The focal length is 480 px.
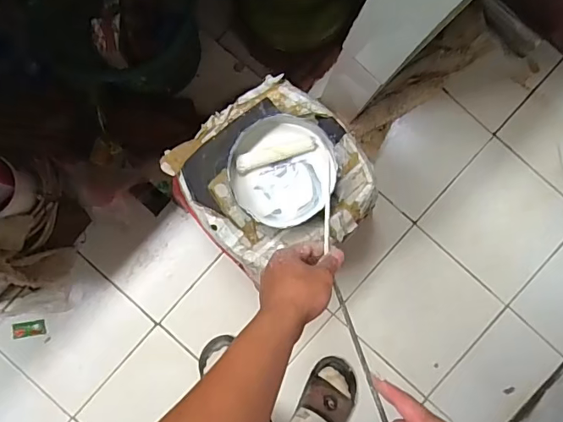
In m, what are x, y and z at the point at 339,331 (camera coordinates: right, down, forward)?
(0.139, 0.291, 1.158)

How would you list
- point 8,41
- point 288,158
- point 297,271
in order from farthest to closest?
point 8,41
point 288,158
point 297,271

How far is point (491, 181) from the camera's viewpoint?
118.1cm

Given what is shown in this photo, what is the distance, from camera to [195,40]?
112.1cm

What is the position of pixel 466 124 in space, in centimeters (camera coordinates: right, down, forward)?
(45.7, -21.3, 118.2)

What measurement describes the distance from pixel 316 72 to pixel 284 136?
1.717ft

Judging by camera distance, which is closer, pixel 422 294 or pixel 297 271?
pixel 297 271

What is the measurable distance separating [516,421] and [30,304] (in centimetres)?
118.8

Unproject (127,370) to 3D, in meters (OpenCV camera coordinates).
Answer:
(-0.373, 0.387, 1.151)

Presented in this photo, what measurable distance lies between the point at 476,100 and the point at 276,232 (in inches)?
30.02

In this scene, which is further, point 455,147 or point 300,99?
point 455,147

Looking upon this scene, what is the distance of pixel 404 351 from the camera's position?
1.152 meters

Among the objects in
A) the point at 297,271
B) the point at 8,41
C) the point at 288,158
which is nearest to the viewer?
the point at 297,271

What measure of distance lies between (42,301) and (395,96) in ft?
3.218

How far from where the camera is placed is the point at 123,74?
1.078 meters

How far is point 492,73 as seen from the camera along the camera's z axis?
1.178 meters

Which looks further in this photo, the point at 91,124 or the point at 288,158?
the point at 91,124

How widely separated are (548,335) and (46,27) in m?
1.371

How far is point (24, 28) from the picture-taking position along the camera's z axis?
995 millimetres

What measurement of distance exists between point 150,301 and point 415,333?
64.9 centimetres

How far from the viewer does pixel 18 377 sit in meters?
1.137

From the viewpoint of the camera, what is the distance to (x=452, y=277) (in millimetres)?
1164

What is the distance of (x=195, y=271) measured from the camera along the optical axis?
45.30 inches
